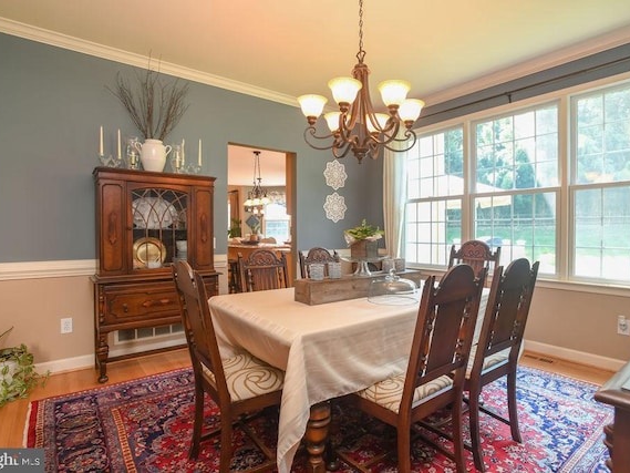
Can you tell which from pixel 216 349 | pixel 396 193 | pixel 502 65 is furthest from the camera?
pixel 396 193

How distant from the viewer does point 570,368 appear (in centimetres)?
289

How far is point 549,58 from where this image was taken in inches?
125

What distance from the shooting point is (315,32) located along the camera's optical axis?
2.80 metres

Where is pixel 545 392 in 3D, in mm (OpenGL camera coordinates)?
(1592, -1078, -2426)

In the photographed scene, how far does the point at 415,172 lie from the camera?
454 cm

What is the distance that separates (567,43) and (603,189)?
1280 millimetres

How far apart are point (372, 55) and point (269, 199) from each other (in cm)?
719

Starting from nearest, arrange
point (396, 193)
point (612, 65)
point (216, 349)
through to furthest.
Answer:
point (216, 349) → point (612, 65) → point (396, 193)

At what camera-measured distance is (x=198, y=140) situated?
11.7 ft

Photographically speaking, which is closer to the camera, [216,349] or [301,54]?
[216,349]

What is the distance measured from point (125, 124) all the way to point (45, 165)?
704 millimetres

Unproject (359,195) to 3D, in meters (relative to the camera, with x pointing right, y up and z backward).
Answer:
(0.61, 0.56, -4.85)

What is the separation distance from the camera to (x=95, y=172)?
2843mm

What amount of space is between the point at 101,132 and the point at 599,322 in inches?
176

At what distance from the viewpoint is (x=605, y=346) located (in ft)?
9.46

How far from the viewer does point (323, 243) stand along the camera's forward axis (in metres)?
4.50

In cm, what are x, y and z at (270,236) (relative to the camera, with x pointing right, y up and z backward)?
(-139, 0, -1128)

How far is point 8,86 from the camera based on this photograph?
2.73m

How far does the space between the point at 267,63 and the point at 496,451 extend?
339 cm

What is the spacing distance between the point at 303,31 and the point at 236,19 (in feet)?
1.69

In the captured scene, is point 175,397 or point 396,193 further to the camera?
point 396,193

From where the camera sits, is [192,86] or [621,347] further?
[192,86]
